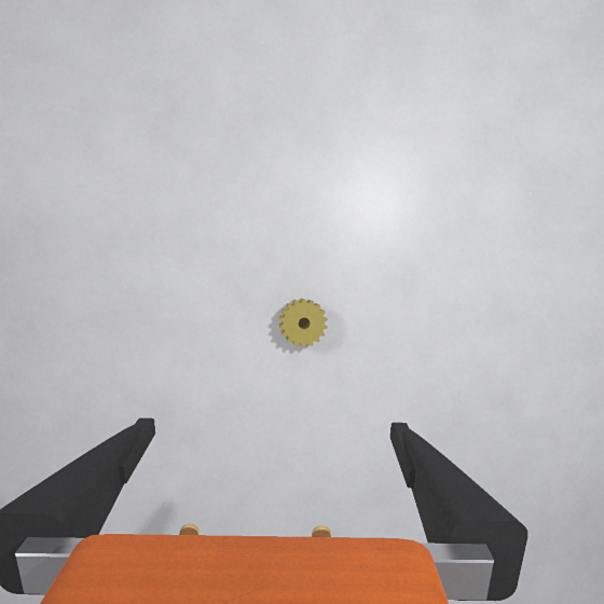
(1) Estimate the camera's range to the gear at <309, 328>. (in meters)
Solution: 0.378 m.
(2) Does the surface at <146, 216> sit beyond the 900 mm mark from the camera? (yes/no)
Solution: No.
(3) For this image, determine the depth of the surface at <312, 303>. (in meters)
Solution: The depth is 0.377 m.
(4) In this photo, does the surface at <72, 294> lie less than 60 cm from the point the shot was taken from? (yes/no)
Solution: Yes.
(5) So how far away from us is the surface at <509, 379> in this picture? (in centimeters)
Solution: That's 43.0 cm.
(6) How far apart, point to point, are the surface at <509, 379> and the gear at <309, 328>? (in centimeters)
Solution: Around 22.5 cm.
